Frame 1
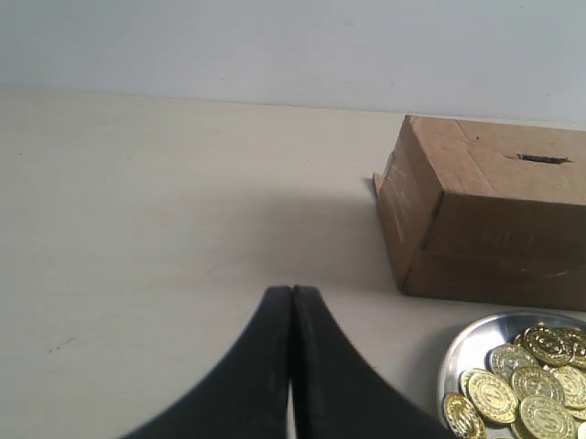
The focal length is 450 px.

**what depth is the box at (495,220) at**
Approx. 326 millimeters

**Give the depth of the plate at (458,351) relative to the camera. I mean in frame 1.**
Approx. 319 millimeters

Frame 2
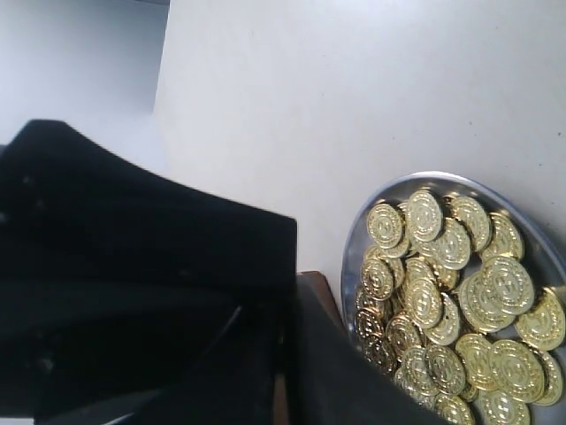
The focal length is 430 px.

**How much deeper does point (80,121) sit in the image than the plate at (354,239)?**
Approx. 654 millimeters

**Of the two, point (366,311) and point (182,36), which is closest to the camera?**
Point (366,311)

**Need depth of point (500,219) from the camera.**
Approx. 247 millimeters

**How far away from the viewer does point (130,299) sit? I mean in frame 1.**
Approx. 342 millimeters

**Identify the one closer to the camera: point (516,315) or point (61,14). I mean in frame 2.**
Point (516,315)

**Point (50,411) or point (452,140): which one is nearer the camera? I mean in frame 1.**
Point (50,411)

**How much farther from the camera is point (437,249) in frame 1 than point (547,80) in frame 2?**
110 millimeters

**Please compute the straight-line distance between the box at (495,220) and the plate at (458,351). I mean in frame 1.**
Approx. 96 millimeters

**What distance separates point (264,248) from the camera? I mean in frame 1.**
Approx. 405 millimeters

